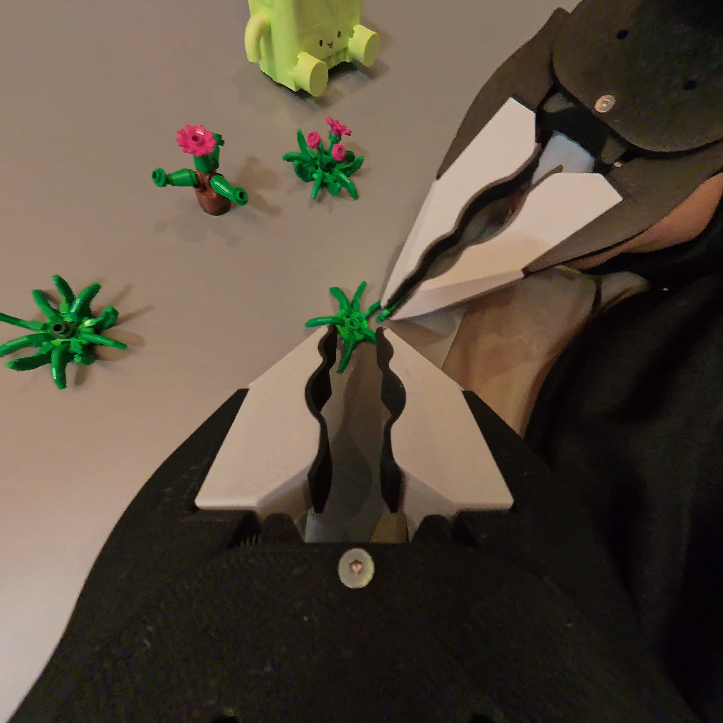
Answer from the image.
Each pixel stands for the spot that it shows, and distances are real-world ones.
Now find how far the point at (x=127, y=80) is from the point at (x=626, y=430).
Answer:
~31.9 centimeters
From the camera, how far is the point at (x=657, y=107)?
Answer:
~10.5 centimeters
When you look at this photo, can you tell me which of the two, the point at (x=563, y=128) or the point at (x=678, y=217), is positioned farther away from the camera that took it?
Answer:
The point at (x=678, y=217)
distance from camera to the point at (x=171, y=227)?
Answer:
~15.4 centimeters
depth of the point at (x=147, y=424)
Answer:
~13.1 centimeters
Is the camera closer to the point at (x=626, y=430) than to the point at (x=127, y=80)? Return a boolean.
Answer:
True
